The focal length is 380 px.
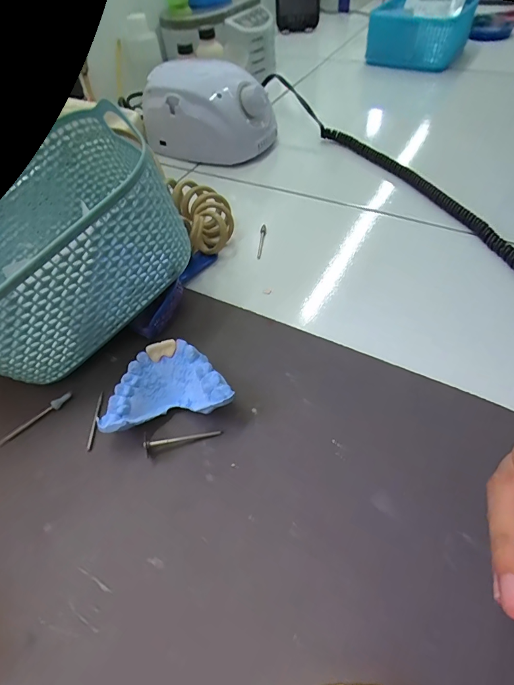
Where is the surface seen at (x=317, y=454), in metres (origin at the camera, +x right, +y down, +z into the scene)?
(0.034, 0.064, 0.217)

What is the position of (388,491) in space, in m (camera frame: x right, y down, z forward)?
(0.069, 0.078, 0.201)

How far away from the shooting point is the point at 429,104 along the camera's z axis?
60.5cm

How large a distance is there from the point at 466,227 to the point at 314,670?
33.3 centimetres

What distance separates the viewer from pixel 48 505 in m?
0.210

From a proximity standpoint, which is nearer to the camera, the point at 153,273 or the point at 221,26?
the point at 153,273

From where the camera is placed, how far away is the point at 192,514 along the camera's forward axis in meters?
0.201

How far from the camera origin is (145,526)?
0.651 feet

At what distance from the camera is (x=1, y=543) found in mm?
197

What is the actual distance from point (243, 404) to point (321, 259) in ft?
0.807

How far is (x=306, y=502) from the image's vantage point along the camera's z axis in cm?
20.0

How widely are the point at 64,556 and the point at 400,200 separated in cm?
37.9

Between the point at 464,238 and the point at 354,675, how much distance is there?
31.7 centimetres

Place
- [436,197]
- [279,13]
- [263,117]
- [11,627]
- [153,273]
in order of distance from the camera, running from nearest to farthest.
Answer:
[11,627]
[153,273]
[436,197]
[263,117]
[279,13]

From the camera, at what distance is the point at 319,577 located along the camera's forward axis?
0.180m

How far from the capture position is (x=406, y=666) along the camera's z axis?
158 mm

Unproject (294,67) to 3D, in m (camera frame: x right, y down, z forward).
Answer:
(0.074, -0.539, 0.747)

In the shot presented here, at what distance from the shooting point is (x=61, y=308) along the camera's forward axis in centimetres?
21.5

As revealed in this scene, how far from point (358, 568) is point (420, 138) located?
768mm

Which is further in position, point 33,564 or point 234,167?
point 234,167

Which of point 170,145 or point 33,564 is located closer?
point 33,564

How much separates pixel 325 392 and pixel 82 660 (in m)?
0.176

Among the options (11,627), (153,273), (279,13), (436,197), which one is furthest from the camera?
(279,13)
